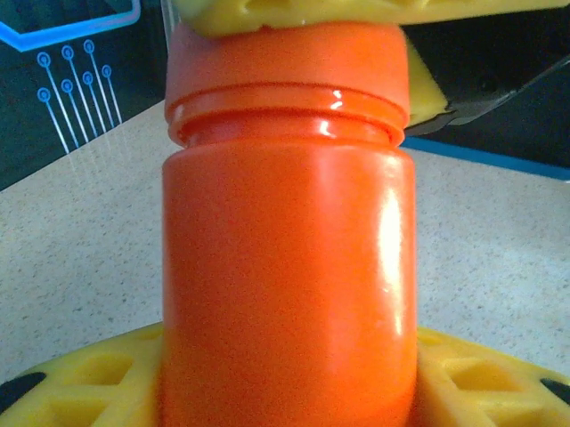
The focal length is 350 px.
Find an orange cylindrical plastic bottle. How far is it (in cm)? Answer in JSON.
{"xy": [289, 227], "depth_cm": 5.3}
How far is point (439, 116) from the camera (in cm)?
10.3
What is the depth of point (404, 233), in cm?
6.2
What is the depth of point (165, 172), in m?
0.062
